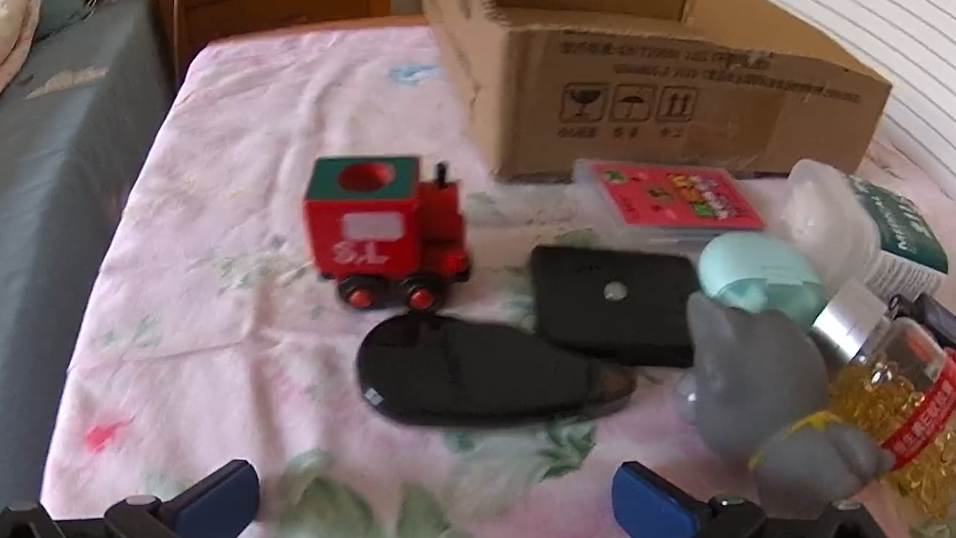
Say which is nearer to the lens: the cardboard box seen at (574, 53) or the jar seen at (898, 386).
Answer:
The jar
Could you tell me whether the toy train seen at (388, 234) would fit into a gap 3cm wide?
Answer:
No
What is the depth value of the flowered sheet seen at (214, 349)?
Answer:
About 17.9cm
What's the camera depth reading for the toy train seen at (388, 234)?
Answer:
About 16.3cm
